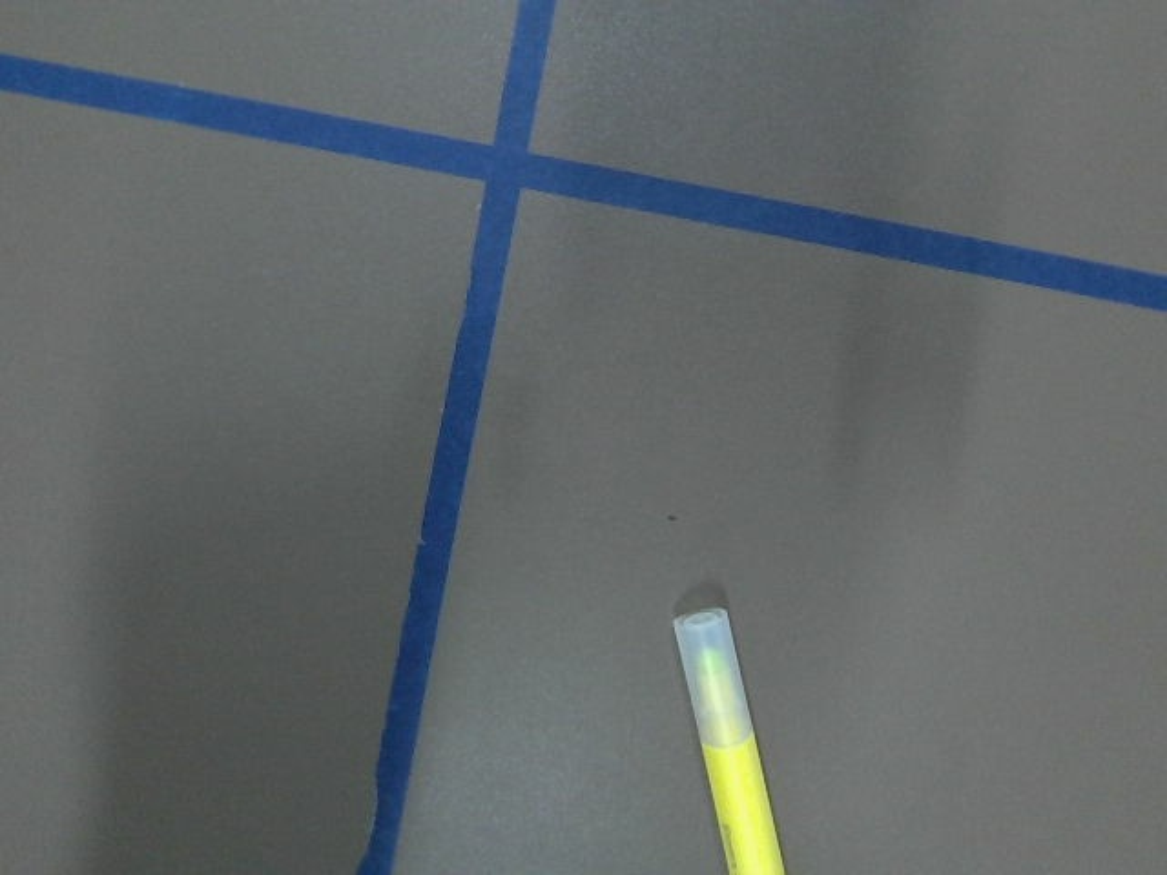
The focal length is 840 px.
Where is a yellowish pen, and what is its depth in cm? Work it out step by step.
Position in the image: (702, 629)
Edge pixels: (703, 750), (753, 739)
Size in the image = √((753 - 703)² + (750 - 739)²) = 51 px
Actual size ≈ 1.5 cm
Depth = focal length · actual size / size in the image = 840 · 1.5 / 51 = 24.7 cm
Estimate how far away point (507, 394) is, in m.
0.243
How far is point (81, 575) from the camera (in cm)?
24.3
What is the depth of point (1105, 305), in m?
0.244
